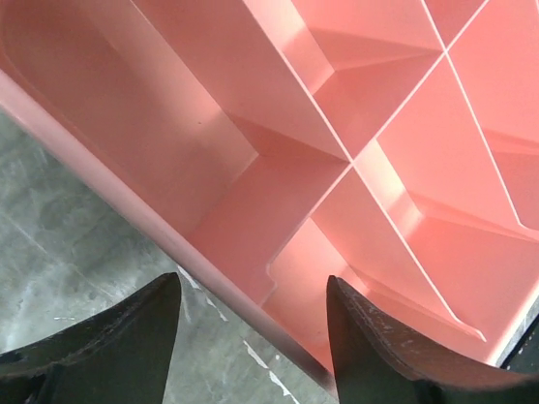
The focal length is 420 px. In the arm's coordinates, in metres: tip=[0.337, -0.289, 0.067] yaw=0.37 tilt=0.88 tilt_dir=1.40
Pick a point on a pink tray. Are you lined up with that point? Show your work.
Pink tray: at (164, 89)
Where the gripper would land if lowered straight down: (197, 256)
Error right in the picture ≈ -0.015 m
Error up in the picture ≈ 0.072 m
Picture right, in the arm's axes = (cos(yaw), sin(yaw)) = (cos(0.37), sin(0.37)) = (0.932, 0.362)
Picture up, in the arm's axes = (-sin(yaw), cos(yaw)) = (-0.362, 0.932)
Move = error right × picture right + error up × picture up = -0.015 × (0.932, 0.362) + 0.072 × (-0.362, 0.932) = (-0.040, 0.062) m
Target = tip + move = (0.337, -0.289) + (-0.040, 0.062) = (0.297, -0.227) m
Length of the move = √((-0.040)² + 0.062²) = 0.074 m
Lined up (within 0.02 m)? 0.074 ≥ 0.02, so no
